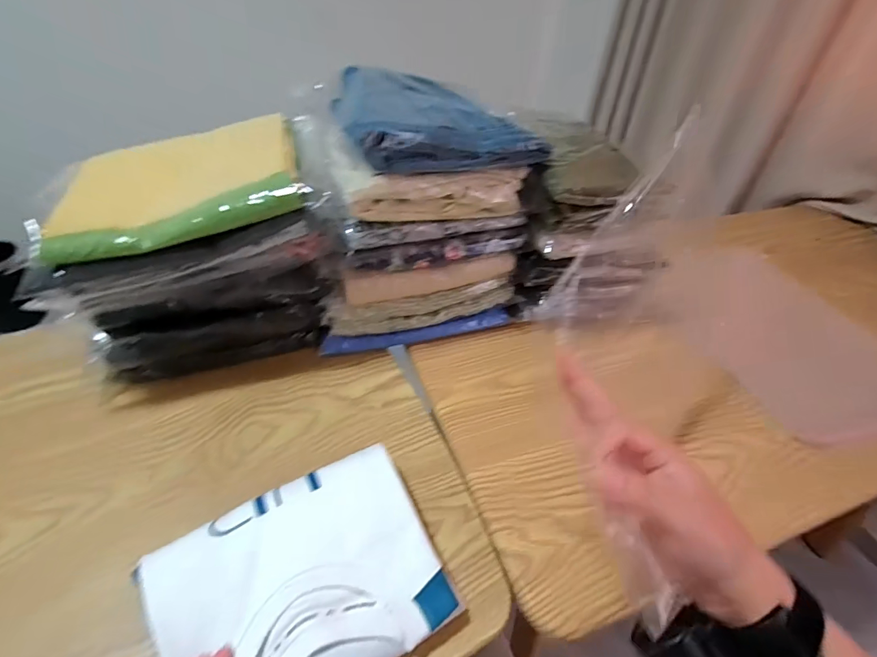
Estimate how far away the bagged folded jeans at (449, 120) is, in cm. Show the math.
Endpoints: (330, 108), (550, 153)
Physical span ≈ 25.9 cm
Span in the image = sqrt((550 - 330)^2 + (153 - 108)^2) = 225 px
Focal length ≈ 430 px
Distance from the camera = focal length * physical span / span in the image = 430 * 25.9 / 225 = 49.5 cm
